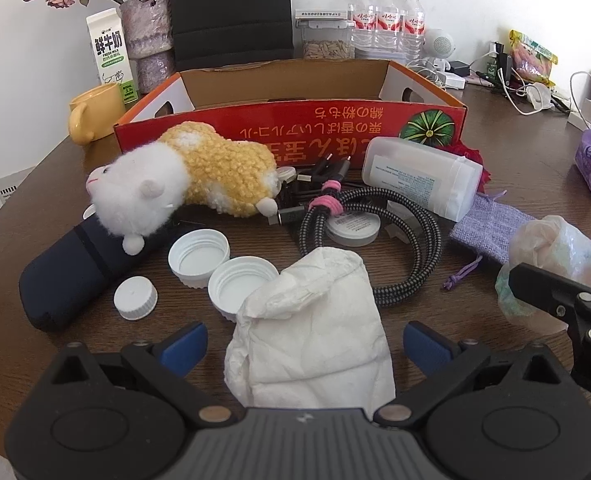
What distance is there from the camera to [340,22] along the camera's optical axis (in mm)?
501

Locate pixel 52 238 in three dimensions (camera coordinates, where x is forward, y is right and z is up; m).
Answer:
(0.238, -0.245, 0.004)

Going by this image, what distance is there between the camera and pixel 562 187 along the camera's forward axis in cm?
27.6

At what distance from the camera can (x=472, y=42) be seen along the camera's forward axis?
24.06 inches

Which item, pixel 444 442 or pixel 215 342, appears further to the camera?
pixel 215 342

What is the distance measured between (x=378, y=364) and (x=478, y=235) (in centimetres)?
12.4

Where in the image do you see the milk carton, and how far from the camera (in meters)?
(111,54), 0.474 meters

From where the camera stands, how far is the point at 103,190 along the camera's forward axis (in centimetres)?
15.9

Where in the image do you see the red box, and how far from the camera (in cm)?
[291, 127], 25.2 cm

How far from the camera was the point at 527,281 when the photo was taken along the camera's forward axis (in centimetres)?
11.6

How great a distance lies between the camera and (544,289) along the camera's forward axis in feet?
0.347

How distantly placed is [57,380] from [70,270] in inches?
5.38

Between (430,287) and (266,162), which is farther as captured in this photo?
(266,162)

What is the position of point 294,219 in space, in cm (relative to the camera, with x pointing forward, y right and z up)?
(21.6, -0.1, 1.4)

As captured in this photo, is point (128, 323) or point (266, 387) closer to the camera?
point (266, 387)

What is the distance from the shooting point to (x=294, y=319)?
0.148 metres

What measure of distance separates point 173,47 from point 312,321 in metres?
0.661

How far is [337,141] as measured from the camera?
0.264 m

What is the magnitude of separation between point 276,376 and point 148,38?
68.9 cm
